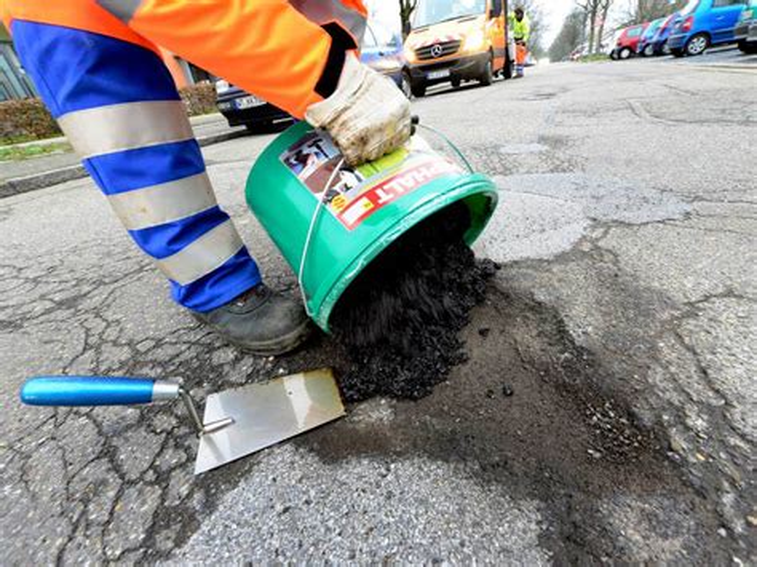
Question: What's nearer the camera in this picture, the green bucket @ (352, 205) or the black work boot?
Answer: the green bucket

Question: How far would I have to move to get from the green bucket @ (352, 205) to the surface at (371, 131) in a straight line?
Answer: around 3.4in

Question: How far back from the lens is the surface at (371, 131)?
Answer: around 22.2in

Question: Roughly how far is the black work boot @ (261, 321) from the surface at (417, 344) in the actual scene?
Answer: around 8.7in

Question: Depth to the surface at (417, 344), please.
Answer: around 25.7in

Question: Along the viewing direction, how far away is the surface at (71, 82)?
Answer: around 22.4in

Question: Distance of the surface at (727, 358) from the lens?
Answer: around 22.9in

